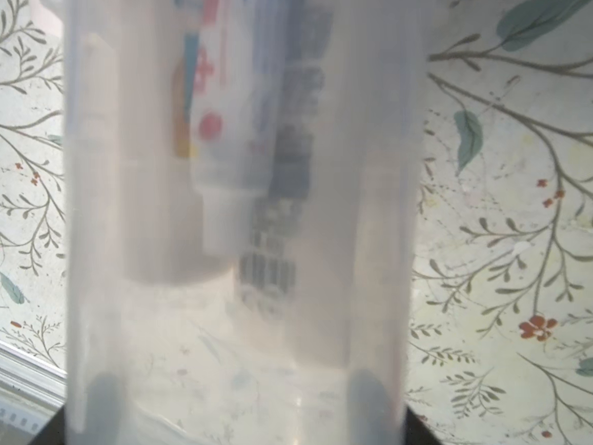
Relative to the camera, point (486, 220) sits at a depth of 7.1 in.
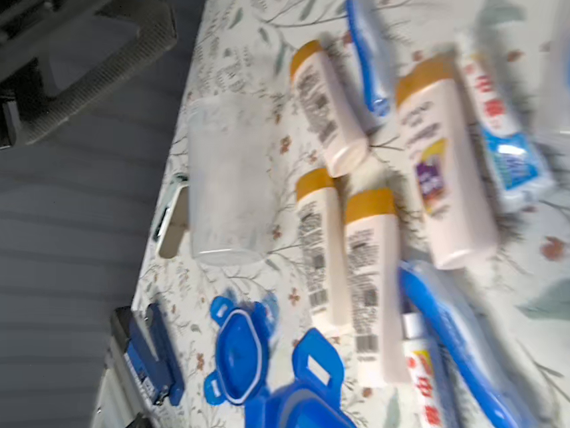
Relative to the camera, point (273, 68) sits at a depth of 18.7 in.
